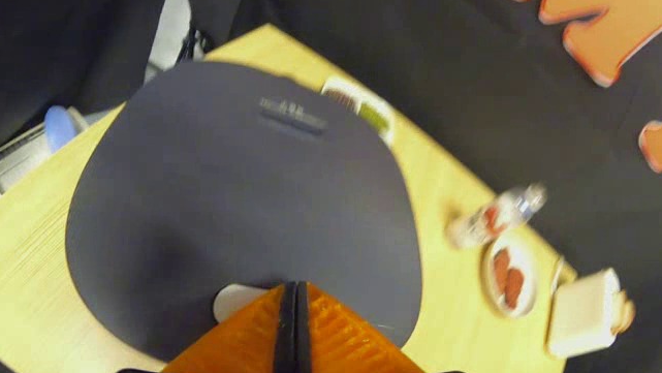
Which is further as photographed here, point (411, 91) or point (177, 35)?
point (177, 35)

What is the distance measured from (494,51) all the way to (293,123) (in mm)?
512

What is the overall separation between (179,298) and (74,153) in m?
0.342

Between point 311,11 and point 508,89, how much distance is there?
1.633ft

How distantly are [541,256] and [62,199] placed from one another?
98.5 centimetres

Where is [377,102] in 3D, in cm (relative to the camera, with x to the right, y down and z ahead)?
(10.8, -21.2, 71.7)

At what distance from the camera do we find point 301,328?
0.375ft

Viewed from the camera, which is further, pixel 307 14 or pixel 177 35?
pixel 177 35

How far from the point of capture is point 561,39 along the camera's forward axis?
45.1cm

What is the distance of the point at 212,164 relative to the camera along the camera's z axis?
218 millimetres

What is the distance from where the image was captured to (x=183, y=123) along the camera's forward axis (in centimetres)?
22.2

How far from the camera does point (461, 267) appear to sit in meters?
0.563

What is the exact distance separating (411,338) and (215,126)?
1.392ft

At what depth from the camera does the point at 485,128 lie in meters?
0.664

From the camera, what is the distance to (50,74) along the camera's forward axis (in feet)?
1.901

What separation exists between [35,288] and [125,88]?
1003 mm

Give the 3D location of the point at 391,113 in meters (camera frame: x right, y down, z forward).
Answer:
(0.143, -0.188, 0.733)

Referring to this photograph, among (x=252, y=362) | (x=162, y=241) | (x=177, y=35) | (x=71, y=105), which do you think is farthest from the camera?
(x=177, y=35)

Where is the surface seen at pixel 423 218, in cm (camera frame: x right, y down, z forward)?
(17.1, 6.9, 58.8)

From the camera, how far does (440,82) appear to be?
655mm

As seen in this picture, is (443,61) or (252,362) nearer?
(252,362)

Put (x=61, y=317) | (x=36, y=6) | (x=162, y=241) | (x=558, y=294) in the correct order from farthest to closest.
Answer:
(x=558, y=294) → (x=36, y=6) → (x=61, y=317) → (x=162, y=241)

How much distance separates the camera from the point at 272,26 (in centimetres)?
78.7
